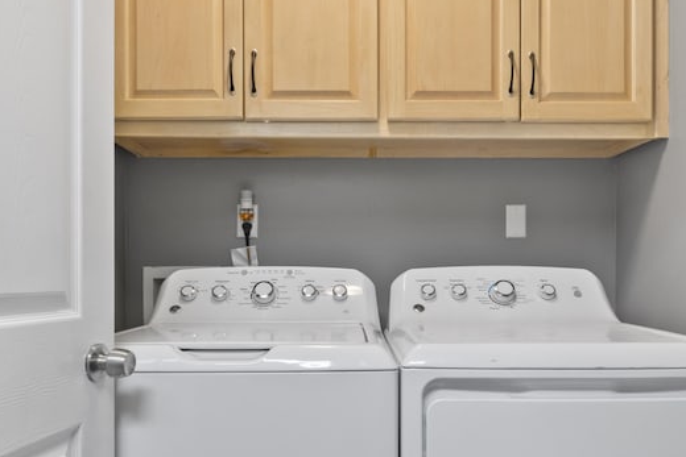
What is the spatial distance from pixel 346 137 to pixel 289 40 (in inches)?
11.0

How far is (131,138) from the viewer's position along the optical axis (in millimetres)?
1417

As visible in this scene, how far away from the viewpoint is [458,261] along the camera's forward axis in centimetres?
168

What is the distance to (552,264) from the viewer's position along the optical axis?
1674 millimetres

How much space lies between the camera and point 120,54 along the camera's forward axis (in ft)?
4.32

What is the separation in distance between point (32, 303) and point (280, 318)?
0.67 metres

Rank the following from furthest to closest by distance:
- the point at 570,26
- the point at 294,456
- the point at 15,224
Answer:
1. the point at 570,26
2. the point at 294,456
3. the point at 15,224

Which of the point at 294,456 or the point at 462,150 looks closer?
the point at 294,456

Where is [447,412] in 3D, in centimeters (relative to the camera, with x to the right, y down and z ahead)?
(19, 33, 91)

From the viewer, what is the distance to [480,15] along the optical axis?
132 cm

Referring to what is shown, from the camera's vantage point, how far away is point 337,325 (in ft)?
4.16

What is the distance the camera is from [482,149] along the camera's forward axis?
156 centimetres

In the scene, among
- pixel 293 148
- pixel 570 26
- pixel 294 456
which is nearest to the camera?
pixel 294 456

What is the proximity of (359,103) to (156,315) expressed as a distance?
76 cm

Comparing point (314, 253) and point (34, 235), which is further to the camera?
point (314, 253)

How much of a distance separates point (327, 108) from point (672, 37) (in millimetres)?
897

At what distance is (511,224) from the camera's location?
5.48 ft

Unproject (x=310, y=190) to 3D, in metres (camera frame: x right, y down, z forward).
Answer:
(-0.10, -0.12, 1.69)

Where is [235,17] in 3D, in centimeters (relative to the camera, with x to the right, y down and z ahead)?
(-27, -53, 132)

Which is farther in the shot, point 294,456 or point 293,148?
point 293,148

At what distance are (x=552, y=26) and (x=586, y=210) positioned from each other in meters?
0.64

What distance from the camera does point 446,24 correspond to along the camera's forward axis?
1.32 metres

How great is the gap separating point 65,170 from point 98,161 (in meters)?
0.09
